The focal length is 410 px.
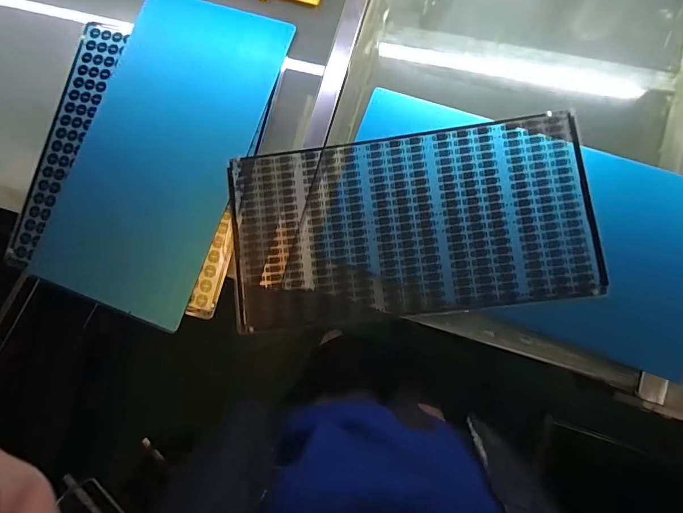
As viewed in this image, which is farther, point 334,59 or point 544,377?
point 544,377

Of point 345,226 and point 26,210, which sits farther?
point 26,210

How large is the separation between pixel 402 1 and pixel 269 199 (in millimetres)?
366

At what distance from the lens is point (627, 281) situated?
52.3 cm

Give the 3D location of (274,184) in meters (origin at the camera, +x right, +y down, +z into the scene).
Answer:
(-0.099, -0.106, 0.599)

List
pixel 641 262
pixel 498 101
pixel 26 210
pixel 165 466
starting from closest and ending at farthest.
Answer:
pixel 641 262 < pixel 498 101 < pixel 26 210 < pixel 165 466

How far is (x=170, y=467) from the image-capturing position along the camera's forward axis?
50.36 inches

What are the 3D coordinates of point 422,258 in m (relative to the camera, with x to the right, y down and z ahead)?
(0.111, 0.003, 0.557)

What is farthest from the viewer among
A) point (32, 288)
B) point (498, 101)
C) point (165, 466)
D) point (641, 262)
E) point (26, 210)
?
point (165, 466)

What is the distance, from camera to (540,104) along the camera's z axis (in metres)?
0.569

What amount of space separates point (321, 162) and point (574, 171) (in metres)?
0.348

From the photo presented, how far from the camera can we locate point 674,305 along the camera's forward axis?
0.507m

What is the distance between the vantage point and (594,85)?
581 millimetres

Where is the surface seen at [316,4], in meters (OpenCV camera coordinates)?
(-0.038, -0.392, 0.634)

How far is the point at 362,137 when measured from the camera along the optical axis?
0.600 metres

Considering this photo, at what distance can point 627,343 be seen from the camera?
1.694ft

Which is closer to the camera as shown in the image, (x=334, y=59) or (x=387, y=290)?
(x=387, y=290)

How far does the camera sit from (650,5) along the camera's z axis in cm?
63.3

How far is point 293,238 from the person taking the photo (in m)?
0.585

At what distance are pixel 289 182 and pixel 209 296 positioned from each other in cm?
20.1

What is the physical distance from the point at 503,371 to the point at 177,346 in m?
1.052

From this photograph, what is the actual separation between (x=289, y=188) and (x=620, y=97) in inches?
19.14

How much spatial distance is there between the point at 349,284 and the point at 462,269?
0.506 feet
